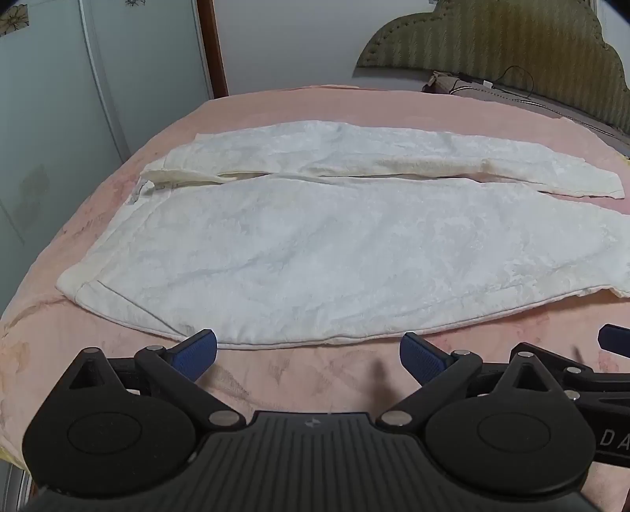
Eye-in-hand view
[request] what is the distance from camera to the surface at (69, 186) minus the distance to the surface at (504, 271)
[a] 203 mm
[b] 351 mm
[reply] [b] 351 mm
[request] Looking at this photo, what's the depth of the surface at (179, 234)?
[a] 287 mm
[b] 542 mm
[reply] [a] 287 mm
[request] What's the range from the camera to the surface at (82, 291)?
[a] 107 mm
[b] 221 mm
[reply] [b] 221 mm
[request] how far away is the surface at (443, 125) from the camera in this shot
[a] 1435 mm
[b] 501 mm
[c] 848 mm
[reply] [b] 501 mm
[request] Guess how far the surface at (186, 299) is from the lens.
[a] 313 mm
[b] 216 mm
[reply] [b] 216 mm
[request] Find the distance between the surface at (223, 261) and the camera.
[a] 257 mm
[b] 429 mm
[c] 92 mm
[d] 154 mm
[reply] [a] 257 mm
